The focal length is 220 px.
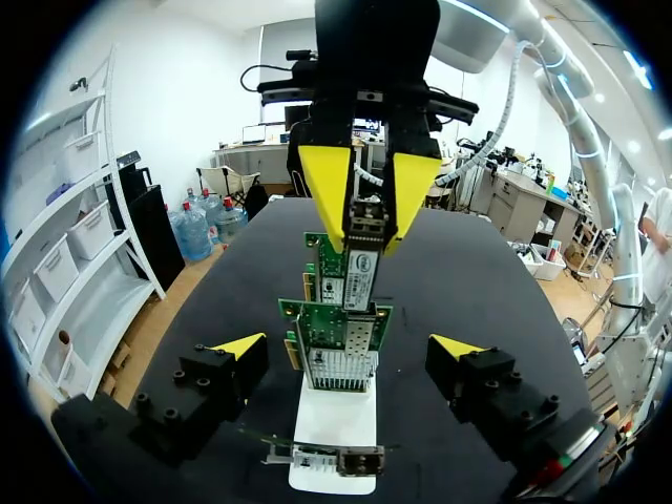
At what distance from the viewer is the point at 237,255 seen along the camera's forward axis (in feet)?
1.32

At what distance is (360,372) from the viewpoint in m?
0.17

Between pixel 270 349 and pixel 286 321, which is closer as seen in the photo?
pixel 270 349

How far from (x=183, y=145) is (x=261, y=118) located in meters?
1.43

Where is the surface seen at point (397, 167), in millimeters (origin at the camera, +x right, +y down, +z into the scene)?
(29, -51, 116)

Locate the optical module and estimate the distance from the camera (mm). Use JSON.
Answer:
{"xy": [363, 222], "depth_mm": 94}

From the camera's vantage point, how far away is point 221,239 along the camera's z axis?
4.779 feet

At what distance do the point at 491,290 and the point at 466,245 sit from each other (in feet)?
0.50

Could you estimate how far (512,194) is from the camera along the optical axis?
1431 millimetres

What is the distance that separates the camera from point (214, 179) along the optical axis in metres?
1.71

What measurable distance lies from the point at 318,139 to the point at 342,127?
16 mm

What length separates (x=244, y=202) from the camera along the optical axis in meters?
2.03

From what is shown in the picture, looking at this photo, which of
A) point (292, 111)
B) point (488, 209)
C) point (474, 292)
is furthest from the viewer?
point (292, 111)

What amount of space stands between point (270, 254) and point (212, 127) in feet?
8.47

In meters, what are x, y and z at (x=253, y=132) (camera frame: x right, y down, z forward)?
(-1.105, -1.473, 2.163)

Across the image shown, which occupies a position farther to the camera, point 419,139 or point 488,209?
point 488,209

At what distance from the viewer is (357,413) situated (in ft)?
0.61

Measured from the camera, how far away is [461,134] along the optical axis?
2.32 m
